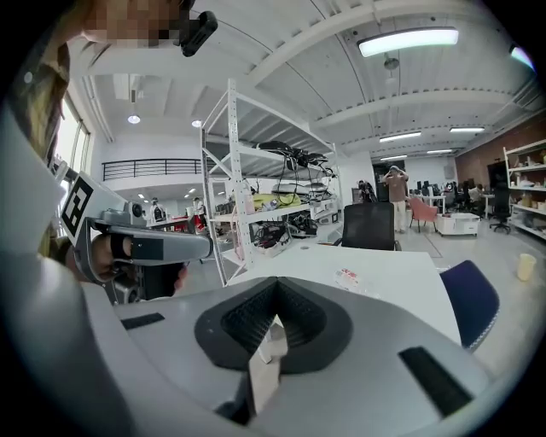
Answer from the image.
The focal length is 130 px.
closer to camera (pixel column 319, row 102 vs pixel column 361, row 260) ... pixel column 361, row 260
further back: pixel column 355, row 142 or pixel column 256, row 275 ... pixel column 355, row 142
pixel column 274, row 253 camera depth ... 1003 mm
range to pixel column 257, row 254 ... 1064 mm
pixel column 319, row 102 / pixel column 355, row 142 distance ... 2682 mm
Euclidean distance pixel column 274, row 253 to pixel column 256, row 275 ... 435 mm
